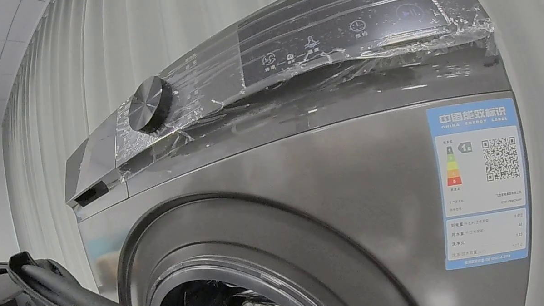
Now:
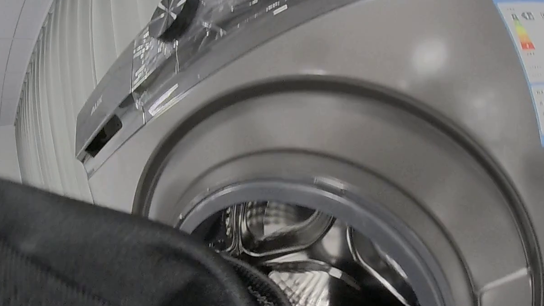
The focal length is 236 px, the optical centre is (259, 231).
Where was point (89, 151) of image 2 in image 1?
[79, 201]
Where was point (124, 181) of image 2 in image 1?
[110, 237]
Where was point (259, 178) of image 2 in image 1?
[220, 263]
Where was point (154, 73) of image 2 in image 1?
[134, 158]
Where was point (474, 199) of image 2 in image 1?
[383, 302]
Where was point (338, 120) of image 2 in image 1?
[279, 232]
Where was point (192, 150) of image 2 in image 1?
[167, 228]
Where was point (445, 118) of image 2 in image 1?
[362, 244]
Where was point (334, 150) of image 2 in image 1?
[276, 254]
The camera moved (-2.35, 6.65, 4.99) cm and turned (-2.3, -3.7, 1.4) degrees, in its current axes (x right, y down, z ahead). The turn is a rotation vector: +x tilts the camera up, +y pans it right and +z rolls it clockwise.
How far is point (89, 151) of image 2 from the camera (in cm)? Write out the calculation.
Match in image 1: (79, 201)
Lens distortion: too large to triangulate
Depth by eye ≈ 30.5 cm
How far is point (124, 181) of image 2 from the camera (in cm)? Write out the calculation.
Match in image 1: (110, 237)
Lens distortion: too large to triangulate
Depth by eye ≈ 27.6 cm
